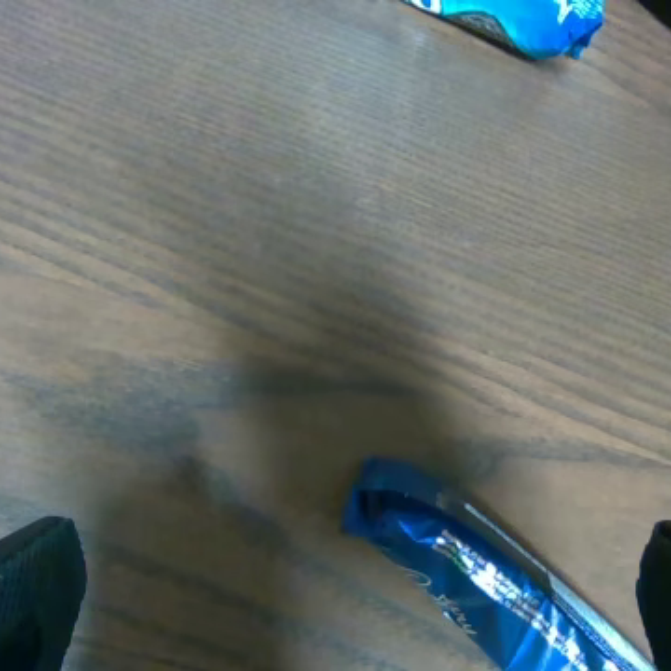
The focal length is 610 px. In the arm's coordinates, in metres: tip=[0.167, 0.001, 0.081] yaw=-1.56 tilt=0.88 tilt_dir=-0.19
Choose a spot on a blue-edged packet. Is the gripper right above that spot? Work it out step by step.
Blue-edged packet: pixel (541, 632)
Spot straight below the gripper: (273, 570)
Offset right in the picture ~ 0.079 m
Offset up in the picture ~ -0.017 m
Picture right, in the arm's axes = (cos(yaw), sin(yaw)) = (cos(-1.56), sin(-1.56)) = (0.011, -1.000)
Picture up, in the arm's axes = (-sin(yaw), cos(yaw)) = (1.000, 0.011)
Move = offset right * picture right + offset up * picture up = 0.079 * (0.011, -1.000) + (-0.017) * (1.000, 0.011) = (-0.016, -0.079) m
Target = tip + move = (0.167, 0.001) + (-0.016, -0.079) = (0.151, -0.078) m
Length of the move = sqrt((-0.016)**2 + (-0.079)**2) = 0.081 m
Lined up (within 0.02 m)? 0.081 >= 0.02, so no
